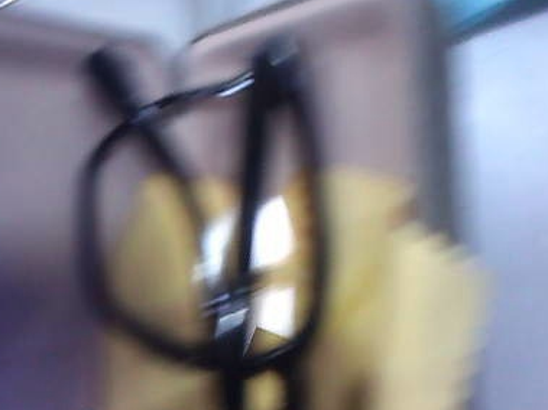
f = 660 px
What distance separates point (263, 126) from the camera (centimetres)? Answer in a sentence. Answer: The camera depth at point (263, 126) is 15.5 cm.
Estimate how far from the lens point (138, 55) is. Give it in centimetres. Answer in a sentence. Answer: The camera sees point (138, 55) at a depth of 16.1 cm.
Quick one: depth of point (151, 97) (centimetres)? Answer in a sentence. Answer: In camera coordinates, point (151, 97) has a depth of 16.2 cm.
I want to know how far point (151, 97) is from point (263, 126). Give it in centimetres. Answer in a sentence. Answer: Point (151, 97) and point (263, 126) are 3.0 cm apart.
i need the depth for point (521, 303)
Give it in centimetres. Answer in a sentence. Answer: The depth of point (521, 303) is 15.5 cm.
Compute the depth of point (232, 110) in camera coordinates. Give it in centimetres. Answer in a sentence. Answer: From where the picture was taken, point (232, 110) is about 16.1 cm away.
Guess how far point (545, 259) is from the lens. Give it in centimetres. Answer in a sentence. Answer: Measured from the camera, point (545, 259) is 15.5 cm away.
